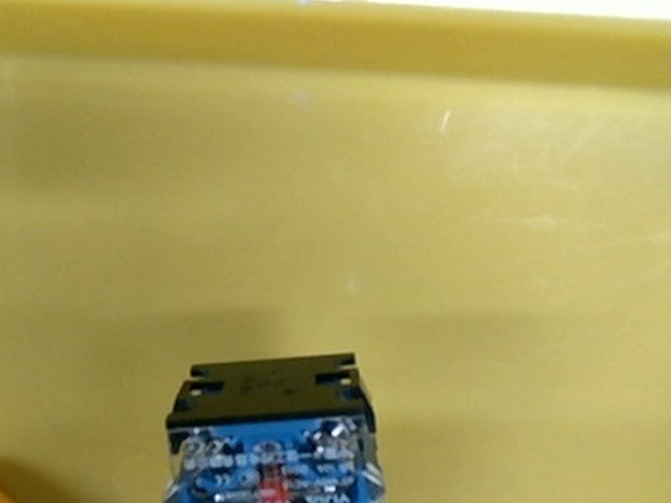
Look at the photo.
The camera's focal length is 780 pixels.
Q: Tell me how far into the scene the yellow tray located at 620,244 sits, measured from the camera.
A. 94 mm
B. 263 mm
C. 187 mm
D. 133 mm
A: C
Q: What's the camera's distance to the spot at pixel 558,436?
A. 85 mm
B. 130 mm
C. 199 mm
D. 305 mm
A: C
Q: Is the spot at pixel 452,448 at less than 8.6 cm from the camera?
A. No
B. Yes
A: A
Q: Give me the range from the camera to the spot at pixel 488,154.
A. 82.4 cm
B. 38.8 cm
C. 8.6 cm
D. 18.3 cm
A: D
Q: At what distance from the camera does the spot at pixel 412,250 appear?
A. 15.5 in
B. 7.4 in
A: B
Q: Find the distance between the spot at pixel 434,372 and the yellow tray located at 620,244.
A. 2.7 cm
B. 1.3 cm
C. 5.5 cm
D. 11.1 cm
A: C
